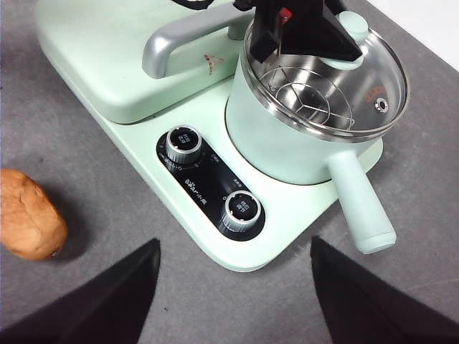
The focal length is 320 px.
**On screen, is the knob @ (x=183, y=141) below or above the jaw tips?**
above

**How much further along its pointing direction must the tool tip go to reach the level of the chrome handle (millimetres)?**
219

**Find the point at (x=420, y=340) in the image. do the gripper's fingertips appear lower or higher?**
higher

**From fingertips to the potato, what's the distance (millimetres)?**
221

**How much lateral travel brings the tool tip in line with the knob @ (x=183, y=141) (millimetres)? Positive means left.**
+49

